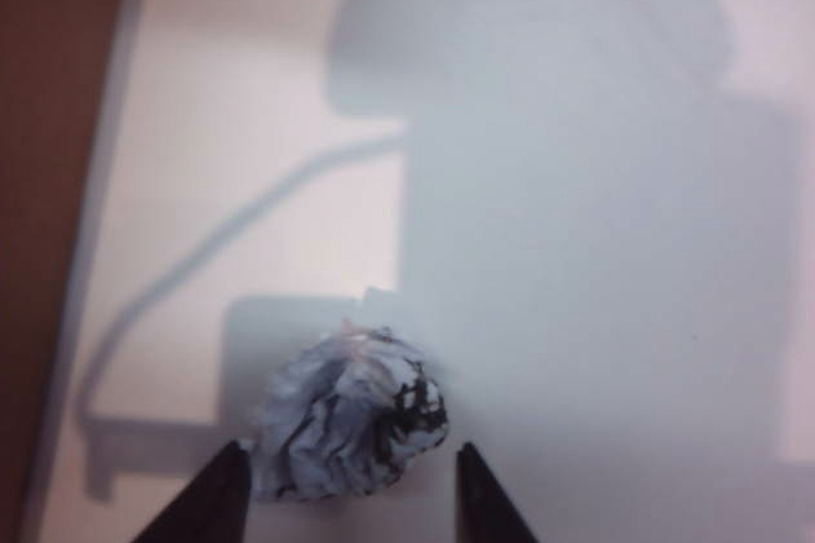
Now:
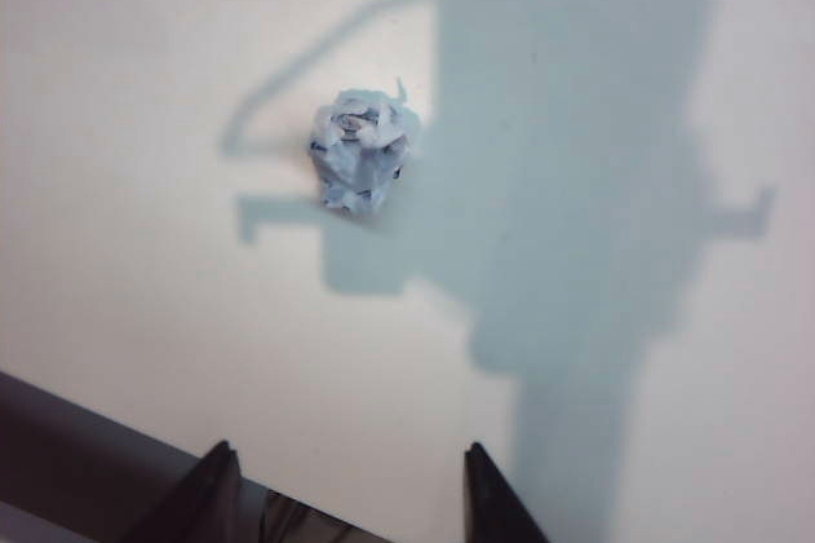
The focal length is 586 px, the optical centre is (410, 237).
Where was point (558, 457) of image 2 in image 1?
out of view
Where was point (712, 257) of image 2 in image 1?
out of view
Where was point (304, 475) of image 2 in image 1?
out of view
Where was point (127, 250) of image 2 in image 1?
out of view
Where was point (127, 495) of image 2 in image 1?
out of view
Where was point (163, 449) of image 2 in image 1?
out of view
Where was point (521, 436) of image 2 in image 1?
out of view
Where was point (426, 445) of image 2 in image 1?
out of view
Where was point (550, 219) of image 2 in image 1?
out of view
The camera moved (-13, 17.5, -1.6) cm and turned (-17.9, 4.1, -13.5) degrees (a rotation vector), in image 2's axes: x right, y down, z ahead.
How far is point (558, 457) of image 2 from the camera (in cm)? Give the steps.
Same point in image 1: out of view, so can't triangulate
Depth by eye ≈ 25.0 cm
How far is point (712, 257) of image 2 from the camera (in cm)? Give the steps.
Same point in image 1: out of view, so can't triangulate
Depth by eye ≈ 21.7 cm
